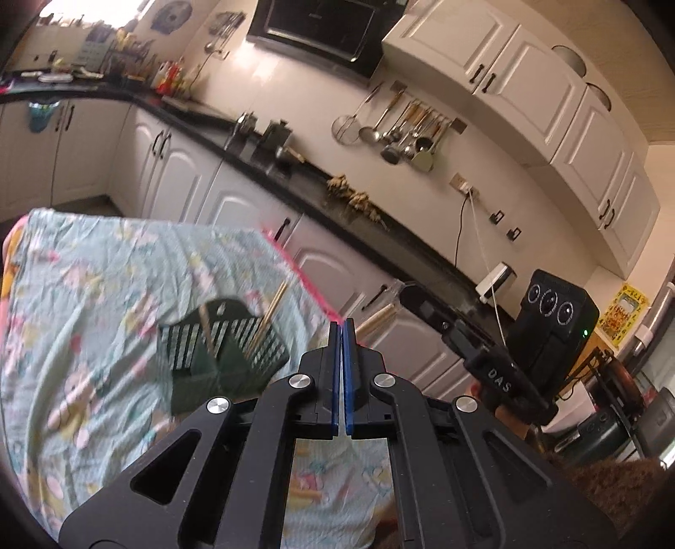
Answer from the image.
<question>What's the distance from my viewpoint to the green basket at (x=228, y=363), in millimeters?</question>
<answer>Roughly 307 millimeters.</answer>
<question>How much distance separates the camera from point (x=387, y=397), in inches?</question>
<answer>About 2.9 inches from the camera.</answer>
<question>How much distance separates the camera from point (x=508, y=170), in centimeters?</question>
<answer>That's 109.6 centimeters.</answer>
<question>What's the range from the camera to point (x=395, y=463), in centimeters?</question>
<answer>About 5.3 centimeters.</answer>
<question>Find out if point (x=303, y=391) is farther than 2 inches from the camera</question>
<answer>Yes.</answer>
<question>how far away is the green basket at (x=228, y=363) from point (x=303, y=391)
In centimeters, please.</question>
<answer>Looks like 28.2 centimeters.</answer>
